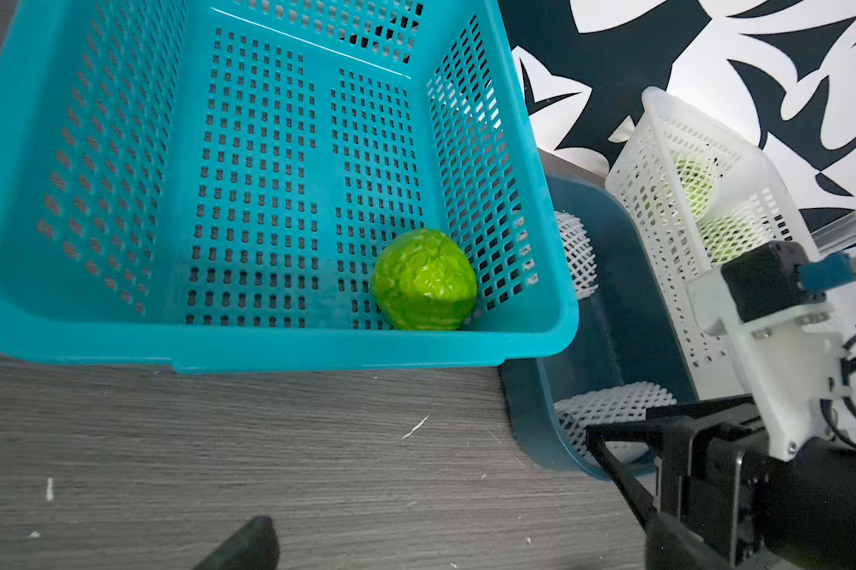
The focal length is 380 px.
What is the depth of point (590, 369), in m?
0.362
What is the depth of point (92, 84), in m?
0.177
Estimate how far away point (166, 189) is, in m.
0.239
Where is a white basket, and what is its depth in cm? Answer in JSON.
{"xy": [749, 209], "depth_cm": 43.9}
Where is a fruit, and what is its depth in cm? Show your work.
Pixel: (422, 275)
Edge pixels: (372, 279), (476, 279)
Apparent size = 476 - 372 = 104 px
Actual size ≈ 7.0 cm
Distance = focal length · actual size / apparent size = 380 · 7.0 / 104 = 25.6 cm
